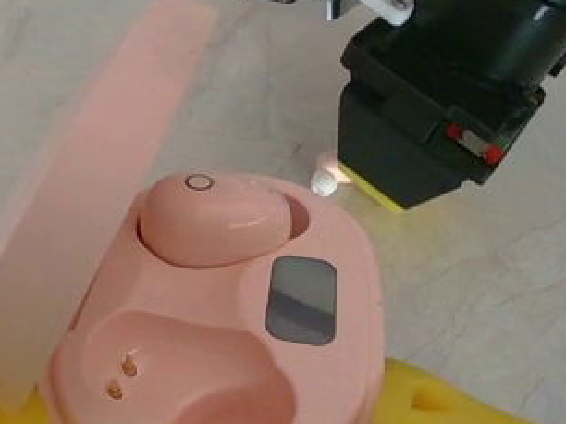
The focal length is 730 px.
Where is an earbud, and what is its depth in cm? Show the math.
Location: (204, 221)
Edge pixels: (139, 221), (291, 221)
Size in the image = 291 - 139 = 152 px
Real size: about 2.1 cm
Distance from the camera = focal length * real size / size in the image = 730 * 2.1 / 152 = 10.1 cm
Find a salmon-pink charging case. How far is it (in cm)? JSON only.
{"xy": [191, 321], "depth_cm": 8.6}
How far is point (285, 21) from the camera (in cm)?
42.4
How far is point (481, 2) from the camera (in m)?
0.245
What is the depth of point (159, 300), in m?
0.089
